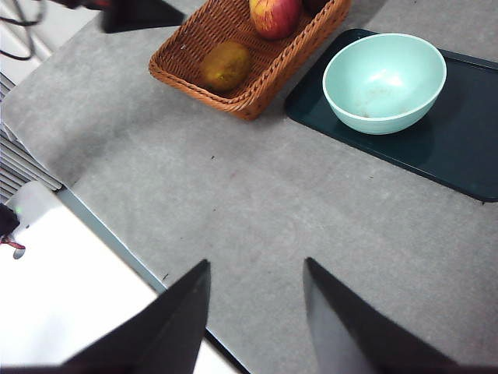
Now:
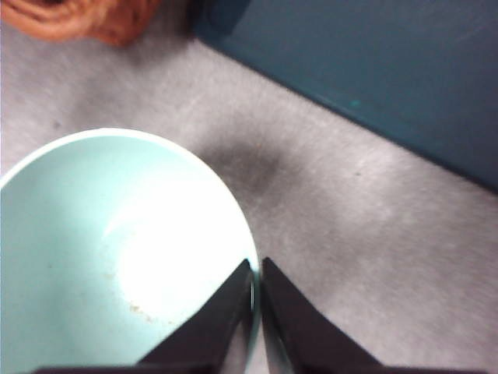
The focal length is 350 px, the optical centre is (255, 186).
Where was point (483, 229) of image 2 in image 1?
[438, 202]
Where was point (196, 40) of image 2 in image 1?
[288, 118]
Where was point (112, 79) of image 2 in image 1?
[243, 135]
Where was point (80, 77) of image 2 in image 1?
[227, 135]
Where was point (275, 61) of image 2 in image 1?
[329, 126]
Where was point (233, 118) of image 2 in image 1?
[306, 152]
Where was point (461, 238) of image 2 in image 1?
[426, 206]
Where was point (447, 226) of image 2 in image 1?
[419, 201]
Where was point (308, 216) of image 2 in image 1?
[344, 197]
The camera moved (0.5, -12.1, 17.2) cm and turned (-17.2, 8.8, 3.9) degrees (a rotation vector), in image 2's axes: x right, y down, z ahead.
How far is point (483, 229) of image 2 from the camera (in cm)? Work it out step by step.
In image 1: (438, 202)
Lens distortion: small
With the camera's turn undone = (438, 202) rotated by (17.2, -8.8, -3.9) degrees = (376, 87)
Disparity in y = 87 - 229 = -142 px
Pixels from centre = 87 - 186 = -99 px
Depth = (focal length · move down - pixels from centre · move ahead) / disparity = (350 · (-12.1) - (-99) · 17.2) / (-142) = (-4235 - (-1702.8)) / (-142) = -2532.2 / (-142) = 17.8 cm
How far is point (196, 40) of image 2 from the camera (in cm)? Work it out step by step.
In image 1: (288, 118)
Lens distortion: small
With the camera's turn undone = (288, 118) rotated by (17.2, -8.8, -3.9) degrees = (225, -2)
Disparity in y = -2 - 40 = -42 px
Pixels from centre = -2 - 186 = -188 px
Depth = (focal length · move down - pixels from centre · move ahead) / disparity = (350 · (-12.1) - (-188) · 17.2) / (-42) = (-4235 - (-3233.6)) / (-42) = -1001.4 / (-42) = 23.8 cm
